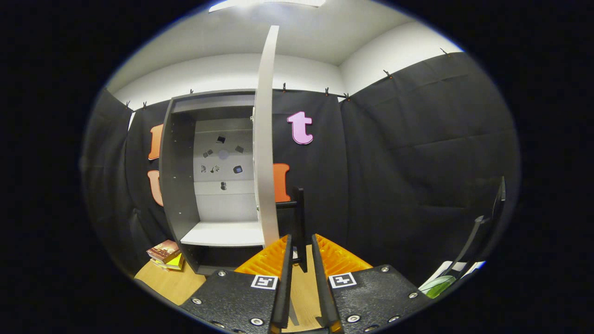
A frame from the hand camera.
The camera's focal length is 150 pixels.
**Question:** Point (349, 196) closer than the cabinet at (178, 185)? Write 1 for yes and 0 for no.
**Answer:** 0

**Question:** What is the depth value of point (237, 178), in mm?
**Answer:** 710

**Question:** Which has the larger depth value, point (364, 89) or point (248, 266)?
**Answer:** point (364, 89)

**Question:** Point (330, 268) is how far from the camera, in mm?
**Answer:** 78

